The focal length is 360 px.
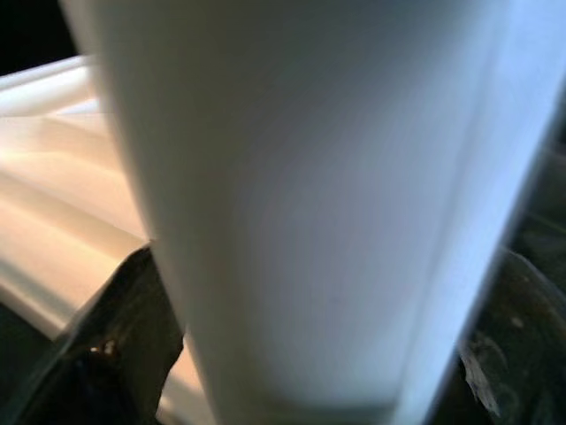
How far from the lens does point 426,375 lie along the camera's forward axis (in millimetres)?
67

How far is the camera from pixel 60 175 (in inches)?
8.79

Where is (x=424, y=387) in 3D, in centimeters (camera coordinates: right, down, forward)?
(2.7, 3.4, 6.7)

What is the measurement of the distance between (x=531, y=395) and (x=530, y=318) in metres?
0.013

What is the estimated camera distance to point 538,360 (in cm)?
6.0

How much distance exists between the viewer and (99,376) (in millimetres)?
58

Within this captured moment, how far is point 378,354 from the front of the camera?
2.28 inches

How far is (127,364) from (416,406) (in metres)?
0.053

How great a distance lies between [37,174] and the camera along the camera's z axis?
0.745ft

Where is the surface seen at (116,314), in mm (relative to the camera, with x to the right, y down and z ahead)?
(-29, 18, 62)

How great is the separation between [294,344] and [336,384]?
10mm

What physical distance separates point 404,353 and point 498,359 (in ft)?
0.063

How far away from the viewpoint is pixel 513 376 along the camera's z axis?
6.3 centimetres

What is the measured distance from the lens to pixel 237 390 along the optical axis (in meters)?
0.065

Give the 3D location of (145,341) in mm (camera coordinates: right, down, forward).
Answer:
(-25, 24, 65)

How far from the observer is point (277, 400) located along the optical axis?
0.061 metres

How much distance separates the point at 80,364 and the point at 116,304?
0.011 meters
